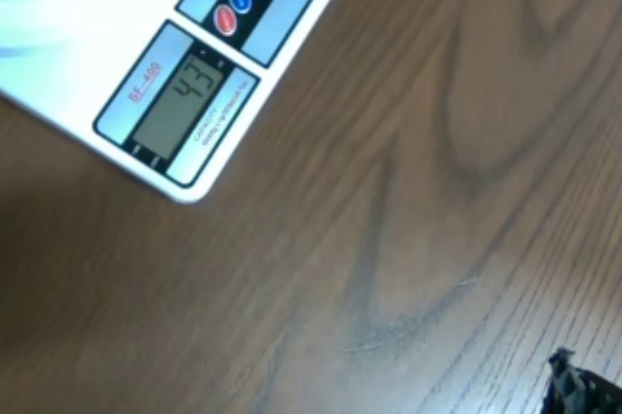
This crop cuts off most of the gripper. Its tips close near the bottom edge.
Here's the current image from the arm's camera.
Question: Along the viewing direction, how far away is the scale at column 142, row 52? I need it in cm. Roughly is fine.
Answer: Maybe 30 cm.

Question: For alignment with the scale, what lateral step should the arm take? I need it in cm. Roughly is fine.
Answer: Roughly 6 cm to the left.

